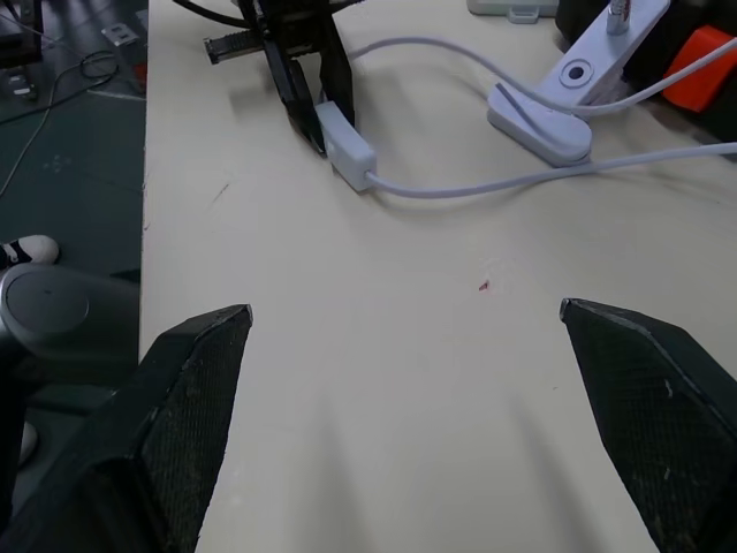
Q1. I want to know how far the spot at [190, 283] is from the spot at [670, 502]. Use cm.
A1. ~21.1 centimetres

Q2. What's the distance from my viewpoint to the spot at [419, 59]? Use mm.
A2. 337 millimetres, roughly.

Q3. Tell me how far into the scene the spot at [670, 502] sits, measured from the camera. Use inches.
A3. Roughly 2.6 inches from the viewpoint.

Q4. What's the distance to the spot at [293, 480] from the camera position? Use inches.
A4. Close to 7.0 inches.

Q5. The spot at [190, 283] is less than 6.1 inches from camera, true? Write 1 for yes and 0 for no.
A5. 0

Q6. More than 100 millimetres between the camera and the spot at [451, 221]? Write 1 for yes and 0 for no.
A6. 1

